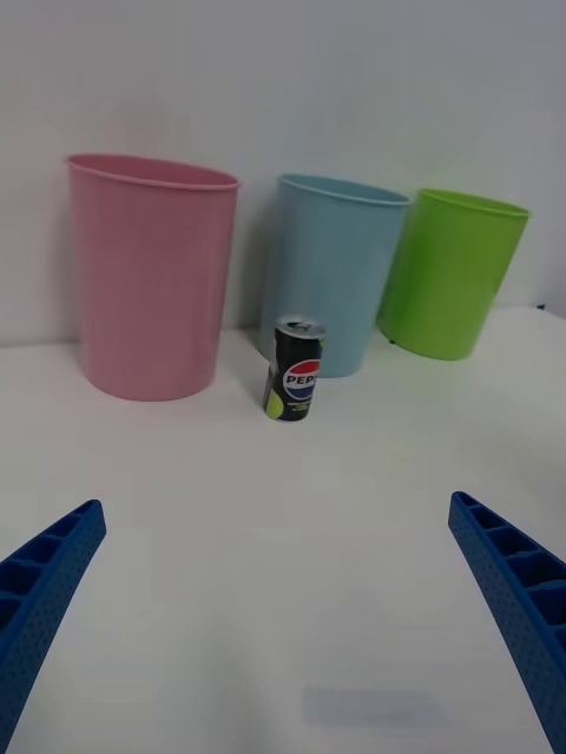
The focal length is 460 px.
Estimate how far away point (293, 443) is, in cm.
46.2
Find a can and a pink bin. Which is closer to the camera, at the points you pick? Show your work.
Can: at (295, 365), depth ≈ 46.2 cm
Pink bin: at (152, 260), depth ≈ 41.6 cm
Compare the depths: 41.6 < 46.2
Closer: pink bin
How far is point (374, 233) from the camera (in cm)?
50.8
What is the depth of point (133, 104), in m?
0.488
